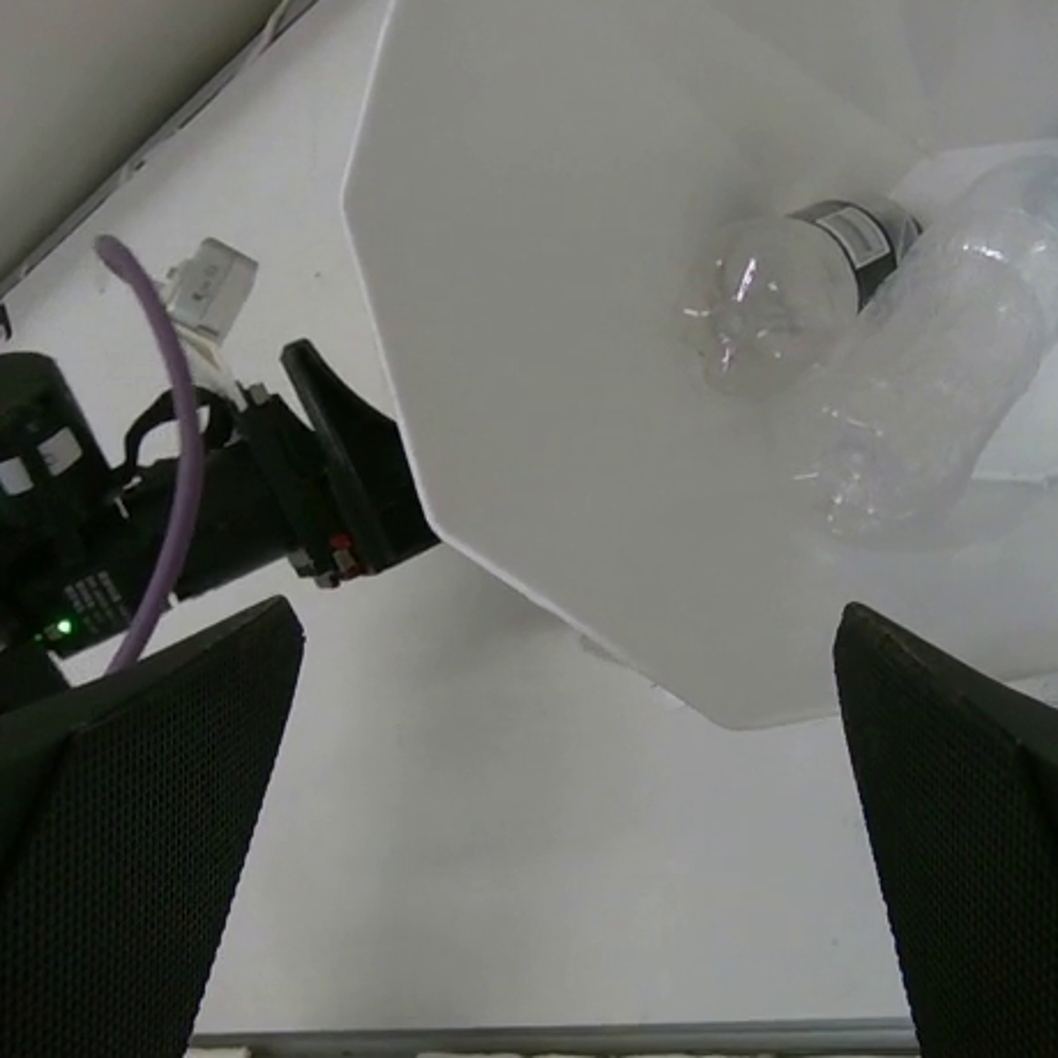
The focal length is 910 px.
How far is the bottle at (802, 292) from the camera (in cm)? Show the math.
True size ~ 6.0 cm
Opposite edges: (742, 222), (843, 340)
Apparent size = sqrt((843 - 742)**2 + (340 - 222)**2) = 155 px
Depth = focal length * true size / apparent size = 910 * 6.0 / 155 = 35.2 cm
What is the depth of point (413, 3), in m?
0.21
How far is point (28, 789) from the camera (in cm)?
8.0
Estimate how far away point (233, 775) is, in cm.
12.4
